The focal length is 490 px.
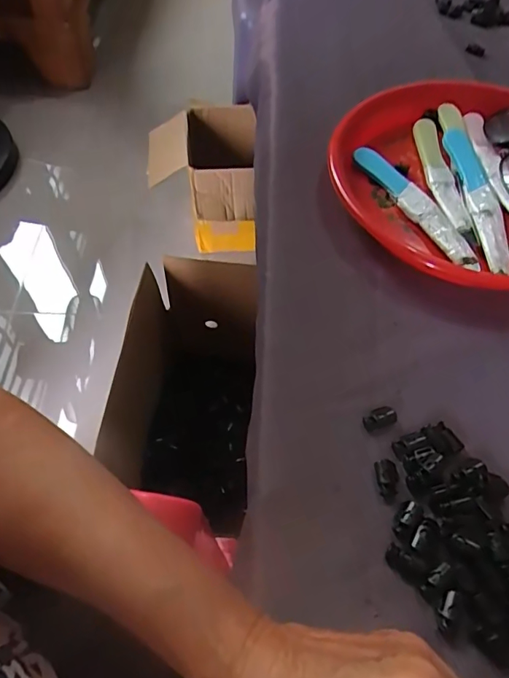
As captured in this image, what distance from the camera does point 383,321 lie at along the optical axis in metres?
0.36

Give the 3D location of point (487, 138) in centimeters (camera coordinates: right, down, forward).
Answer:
(22.1, -19.0, 46.3)

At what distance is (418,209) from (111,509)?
32.7 centimetres

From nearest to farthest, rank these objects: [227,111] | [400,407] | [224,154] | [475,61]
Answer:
[400,407], [475,61], [227,111], [224,154]

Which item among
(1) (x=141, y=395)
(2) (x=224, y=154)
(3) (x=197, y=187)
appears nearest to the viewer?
(1) (x=141, y=395)

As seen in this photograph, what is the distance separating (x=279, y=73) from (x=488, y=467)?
0.49m

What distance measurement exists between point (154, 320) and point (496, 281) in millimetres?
523

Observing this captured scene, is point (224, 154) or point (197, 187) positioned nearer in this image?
point (197, 187)

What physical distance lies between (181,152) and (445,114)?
788 mm

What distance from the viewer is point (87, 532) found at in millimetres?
235

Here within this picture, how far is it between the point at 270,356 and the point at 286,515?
4.35 inches

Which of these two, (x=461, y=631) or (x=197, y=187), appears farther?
(x=197, y=187)

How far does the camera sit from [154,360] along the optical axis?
789mm

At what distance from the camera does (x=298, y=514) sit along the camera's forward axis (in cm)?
28.4

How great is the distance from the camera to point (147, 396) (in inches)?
31.34

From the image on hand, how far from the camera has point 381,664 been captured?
189 mm

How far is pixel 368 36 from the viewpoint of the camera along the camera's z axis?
63.0 cm

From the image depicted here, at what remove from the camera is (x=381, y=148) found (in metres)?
0.47

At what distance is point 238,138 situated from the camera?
1.16 meters

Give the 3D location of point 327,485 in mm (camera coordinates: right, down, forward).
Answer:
(43, 88, 293)

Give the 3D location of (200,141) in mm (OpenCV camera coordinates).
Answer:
(-126, -461, 1138)

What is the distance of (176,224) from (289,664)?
41.88 inches

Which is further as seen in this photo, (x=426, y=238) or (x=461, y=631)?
(x=426, y=238)
